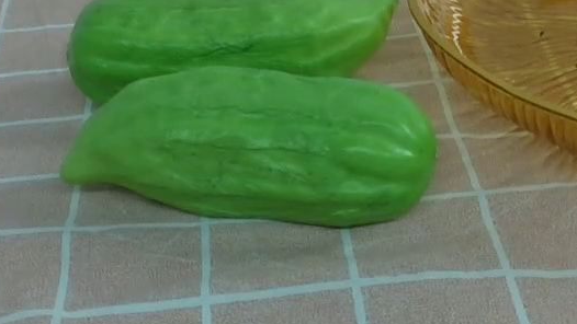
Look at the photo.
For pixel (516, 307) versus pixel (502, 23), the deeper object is pixel (502, 23).
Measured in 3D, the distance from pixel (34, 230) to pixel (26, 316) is 44 millimetres.
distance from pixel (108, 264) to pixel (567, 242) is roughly 151 millimetres
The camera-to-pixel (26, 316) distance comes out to 309 millimetres.
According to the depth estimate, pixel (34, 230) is 345 millimetres from the camera.
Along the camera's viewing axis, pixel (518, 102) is 345 millimetres out.
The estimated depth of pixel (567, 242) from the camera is 327 millimetres.
